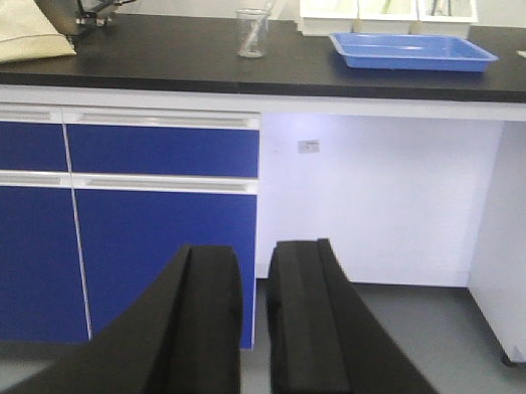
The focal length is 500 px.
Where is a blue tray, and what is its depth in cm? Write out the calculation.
Pixel: (411, 57)
Endpoints: (335, 49), (492, 54)
Size in pixels = sqrt((492 - 335)^2 + (54 - 49)^2) = 157 px
Real size ≈ 32.4 cm
Depth = focal length * real size / size in pixels = 500 * 32.4 / 157 = 103.2 cm
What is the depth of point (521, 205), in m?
1.229
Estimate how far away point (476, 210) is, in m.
1.429
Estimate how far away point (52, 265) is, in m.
1.096
